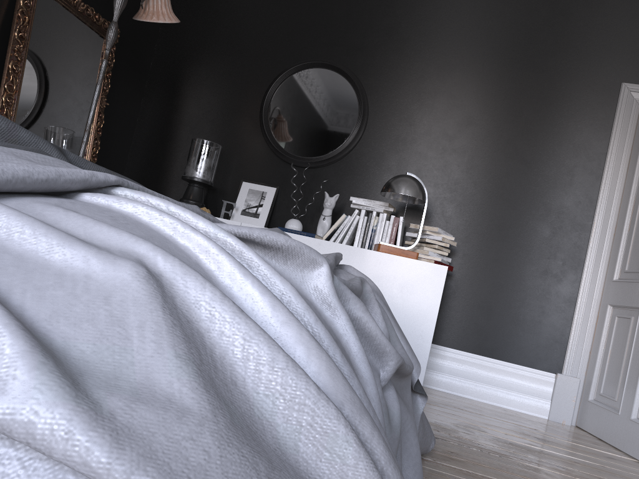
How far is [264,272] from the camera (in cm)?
91

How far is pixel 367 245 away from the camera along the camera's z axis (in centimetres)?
405

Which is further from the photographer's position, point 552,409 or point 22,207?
point 552,409

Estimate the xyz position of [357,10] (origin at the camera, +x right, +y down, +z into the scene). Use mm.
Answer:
(315, -1998, 4611)

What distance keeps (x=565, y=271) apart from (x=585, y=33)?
1.82m

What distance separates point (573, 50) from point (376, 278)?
2359mm

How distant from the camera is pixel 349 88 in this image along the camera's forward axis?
4531 mm

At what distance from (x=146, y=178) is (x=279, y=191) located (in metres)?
1.24

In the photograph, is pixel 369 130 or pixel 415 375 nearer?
pixel 415 375

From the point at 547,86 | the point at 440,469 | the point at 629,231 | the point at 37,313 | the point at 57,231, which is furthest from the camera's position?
the point at 547,86

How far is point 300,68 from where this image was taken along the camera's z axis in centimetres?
463

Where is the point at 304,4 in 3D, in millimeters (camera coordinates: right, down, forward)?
(-125, -2105, 4723)

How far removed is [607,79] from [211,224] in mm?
4156

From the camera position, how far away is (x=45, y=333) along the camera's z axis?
0.51 meters

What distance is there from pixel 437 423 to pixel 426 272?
1024mm

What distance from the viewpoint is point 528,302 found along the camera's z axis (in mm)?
4103

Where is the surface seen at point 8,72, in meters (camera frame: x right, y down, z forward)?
(-1.93, -1.11, 3.43)

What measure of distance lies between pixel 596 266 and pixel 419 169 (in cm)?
148

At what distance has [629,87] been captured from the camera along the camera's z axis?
4064mm

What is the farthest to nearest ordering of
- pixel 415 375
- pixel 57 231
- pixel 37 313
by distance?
1. pixel 415 375
2. pixel 57 231
3. pixel 37 313

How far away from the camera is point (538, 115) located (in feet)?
13.8

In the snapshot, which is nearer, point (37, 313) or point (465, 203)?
point (37, 313)

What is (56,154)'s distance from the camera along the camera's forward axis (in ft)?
3.65
